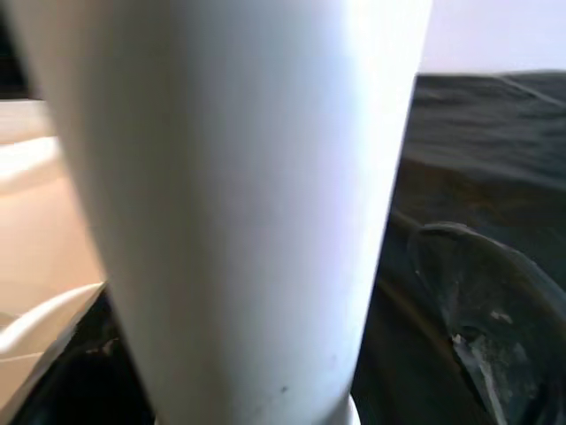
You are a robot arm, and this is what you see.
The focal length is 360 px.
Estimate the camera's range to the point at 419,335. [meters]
0.078 m
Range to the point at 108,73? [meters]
0.031 m
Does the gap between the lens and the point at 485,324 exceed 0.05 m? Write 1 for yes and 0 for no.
1
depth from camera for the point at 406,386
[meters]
0.071 m
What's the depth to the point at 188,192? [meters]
0.034 m
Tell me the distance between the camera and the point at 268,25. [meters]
0.030 m
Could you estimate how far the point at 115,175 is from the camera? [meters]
0.036 m
